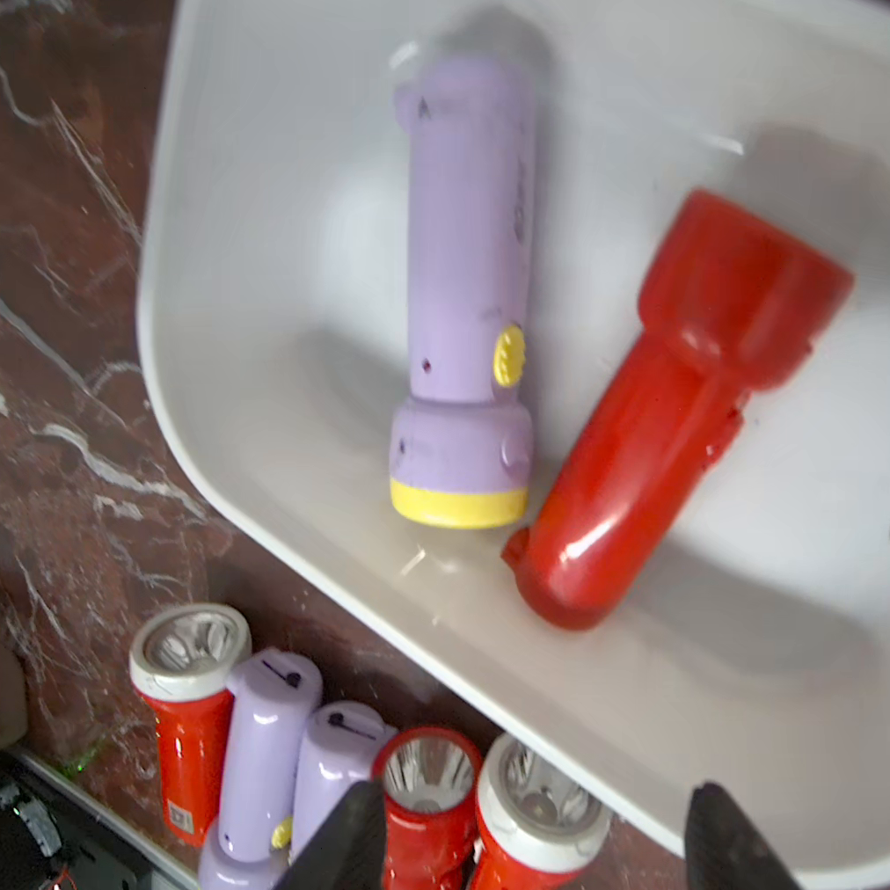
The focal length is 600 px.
Judging sizes from this photo as if everything were the same distance away, would you underestimate or overestimate the size of the outermost red flashlight located at 429,760 relative to the lilac flashlight located at 464,111?
underestimate

If the photo is revealed on screen with an upward wipe, which of the lilac flashlight located at 464,111 or the outermost red flashlight located at 429,760 shows up first?
the outermost red flashlight

